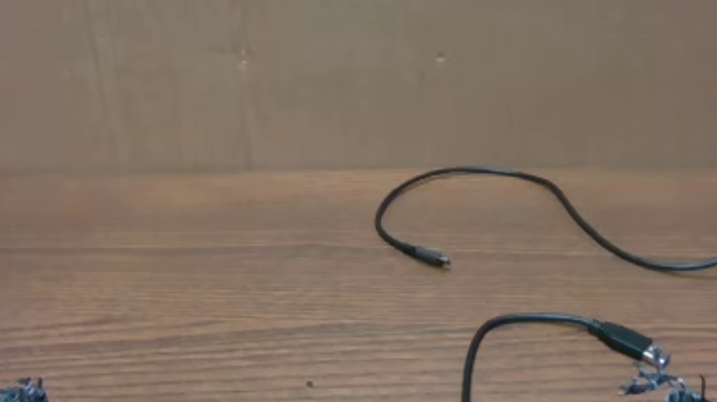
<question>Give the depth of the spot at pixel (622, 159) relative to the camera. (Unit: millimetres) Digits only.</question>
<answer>612</answer>
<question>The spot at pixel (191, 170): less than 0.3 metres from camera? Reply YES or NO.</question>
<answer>NO</answer>
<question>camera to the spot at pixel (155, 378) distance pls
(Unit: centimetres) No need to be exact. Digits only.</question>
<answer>37</answer>
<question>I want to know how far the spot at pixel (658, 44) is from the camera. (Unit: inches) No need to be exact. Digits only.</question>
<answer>22</answer>
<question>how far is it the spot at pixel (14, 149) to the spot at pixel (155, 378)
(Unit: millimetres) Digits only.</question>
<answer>425</answer>
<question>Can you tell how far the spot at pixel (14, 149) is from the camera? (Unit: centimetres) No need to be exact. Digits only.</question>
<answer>67</answer>
